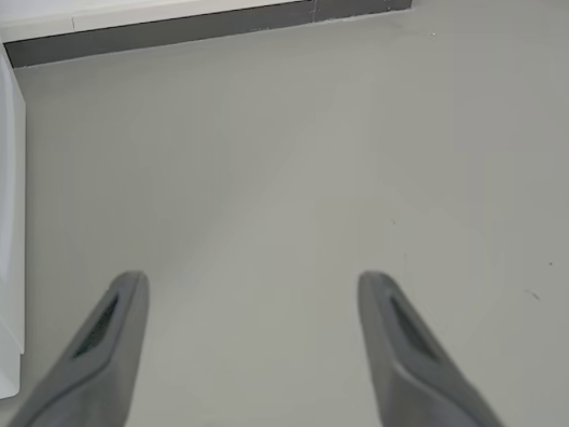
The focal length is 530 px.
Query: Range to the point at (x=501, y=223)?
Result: 0.672 m
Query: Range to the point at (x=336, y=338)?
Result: 0.555 m
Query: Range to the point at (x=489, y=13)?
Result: 0.999 m
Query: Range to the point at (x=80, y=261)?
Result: 0.599 m
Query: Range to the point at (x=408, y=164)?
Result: 0.735 m
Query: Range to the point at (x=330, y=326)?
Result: 0.564 m
